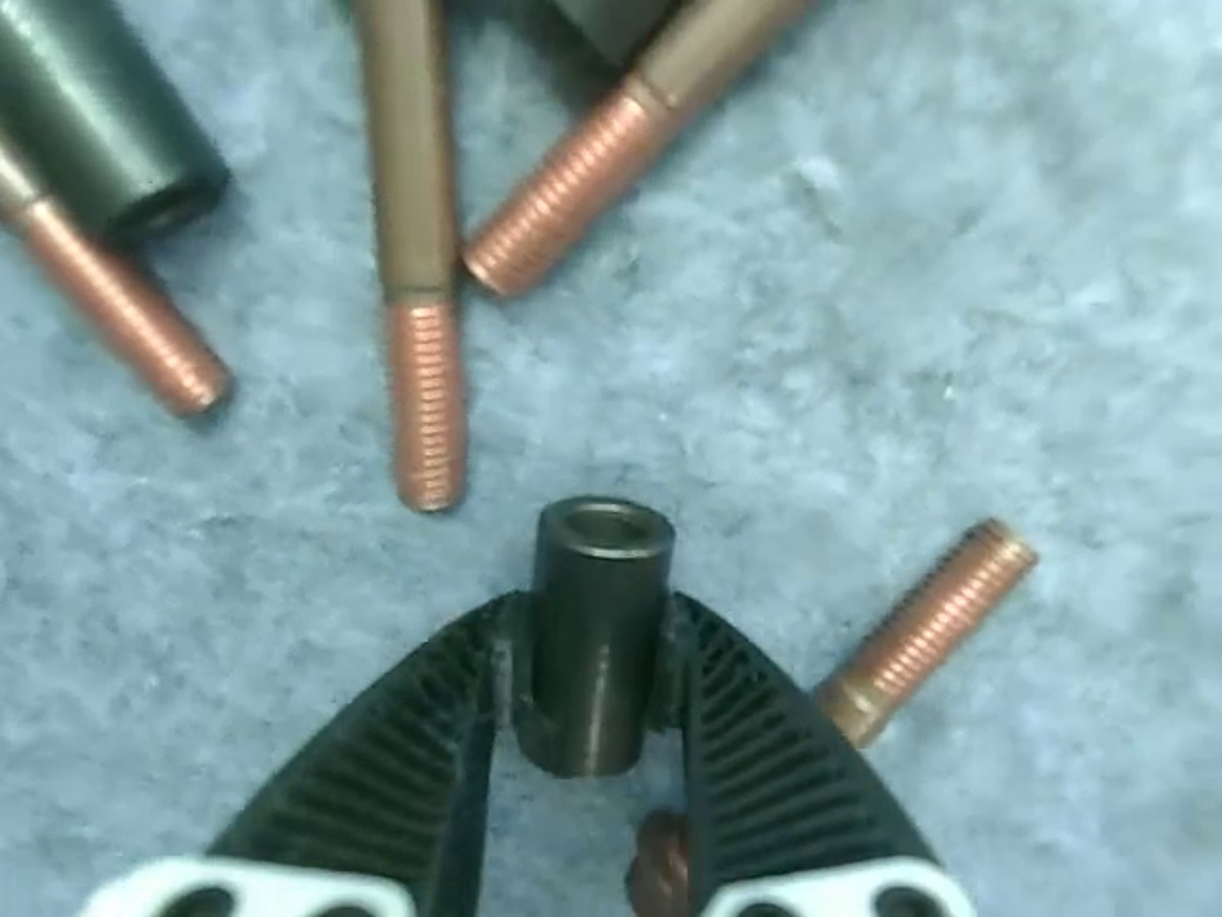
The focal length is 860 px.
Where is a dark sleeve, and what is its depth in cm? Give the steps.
Pixel: (602, 564)
Edge pixels: (566, 776), (604, 497)
Size in the image = sqrt((604 - 566)^2 + (776 - 497)^2) = 282 px
Physical size ≈ 3.5 cm
Depth = focal length * physical size / size in the image = 860 * 3.5 / 282 = 10.7 cm
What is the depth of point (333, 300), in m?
0.111
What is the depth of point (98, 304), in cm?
10.6
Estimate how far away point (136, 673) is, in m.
0.131
